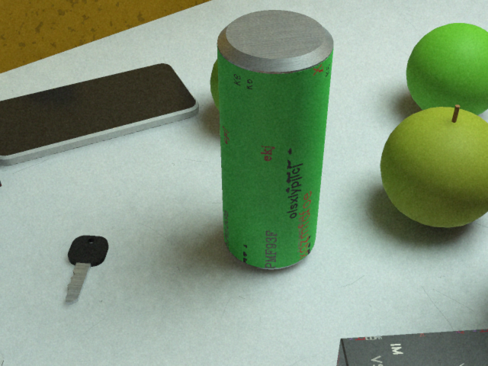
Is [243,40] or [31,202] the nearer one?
[243,40]

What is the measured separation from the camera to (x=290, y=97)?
0.297m

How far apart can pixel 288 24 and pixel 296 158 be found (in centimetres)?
6.3

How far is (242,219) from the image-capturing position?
352 mm

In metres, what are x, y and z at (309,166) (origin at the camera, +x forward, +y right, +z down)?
(0.330, 0.032, -0.008)

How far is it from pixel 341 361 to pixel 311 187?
0.087m

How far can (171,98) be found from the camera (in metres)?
0.488

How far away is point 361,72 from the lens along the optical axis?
20.86 inches

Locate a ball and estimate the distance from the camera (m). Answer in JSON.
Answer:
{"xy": [451, 69], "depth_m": 0.435}

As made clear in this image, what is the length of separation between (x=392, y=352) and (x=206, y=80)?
287 mm

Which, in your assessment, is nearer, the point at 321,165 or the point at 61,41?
the point at 321,165

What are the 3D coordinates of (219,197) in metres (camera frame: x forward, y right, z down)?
(0.420, -0.015, 0.009)

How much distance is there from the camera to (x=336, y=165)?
0.443 meters

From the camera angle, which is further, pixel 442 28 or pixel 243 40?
pixel 442 28

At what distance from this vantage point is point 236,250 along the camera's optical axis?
372 mm

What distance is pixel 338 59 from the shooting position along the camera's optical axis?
0.544 m

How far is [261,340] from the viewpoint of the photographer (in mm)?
340

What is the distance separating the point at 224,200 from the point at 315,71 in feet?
0.319
